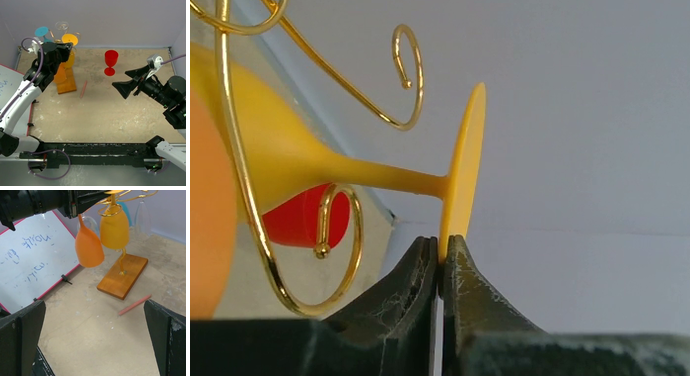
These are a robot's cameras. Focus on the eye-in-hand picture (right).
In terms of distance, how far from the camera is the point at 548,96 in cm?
57.6

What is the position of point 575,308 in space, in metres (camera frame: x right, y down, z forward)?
(0.262, 0.231, 0.812)

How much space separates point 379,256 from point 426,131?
33.8cm

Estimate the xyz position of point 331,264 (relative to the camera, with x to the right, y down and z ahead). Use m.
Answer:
(-0.187, 0.132, 0.750)

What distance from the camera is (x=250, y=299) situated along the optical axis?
0.580m

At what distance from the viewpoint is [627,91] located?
1.768 ft

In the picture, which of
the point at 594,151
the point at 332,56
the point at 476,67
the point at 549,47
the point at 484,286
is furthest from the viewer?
the point at 594,151

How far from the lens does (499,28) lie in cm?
49.9

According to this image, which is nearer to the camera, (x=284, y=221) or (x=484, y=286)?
(x=484, y=286)

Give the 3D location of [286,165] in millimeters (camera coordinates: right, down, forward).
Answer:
(-52, -8, 149)

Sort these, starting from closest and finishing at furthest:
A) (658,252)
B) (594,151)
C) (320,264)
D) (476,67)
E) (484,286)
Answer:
(484,286), (476,67), (594,151), (320,264), (658,252)

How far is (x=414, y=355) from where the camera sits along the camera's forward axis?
0.069 m

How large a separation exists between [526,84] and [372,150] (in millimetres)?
333

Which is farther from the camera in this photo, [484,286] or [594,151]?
[594,151]

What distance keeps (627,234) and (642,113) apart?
37.4cm

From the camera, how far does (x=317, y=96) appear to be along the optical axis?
2.246 ft

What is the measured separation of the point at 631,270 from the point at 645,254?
0.045 meters

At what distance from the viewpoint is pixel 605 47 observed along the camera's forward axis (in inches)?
19.16

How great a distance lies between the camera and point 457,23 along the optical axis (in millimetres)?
507

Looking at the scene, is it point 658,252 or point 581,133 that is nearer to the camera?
point 581,133

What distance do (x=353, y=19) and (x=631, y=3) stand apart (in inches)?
13.06

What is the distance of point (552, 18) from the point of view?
0.469 m

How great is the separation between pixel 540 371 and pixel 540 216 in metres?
0.861
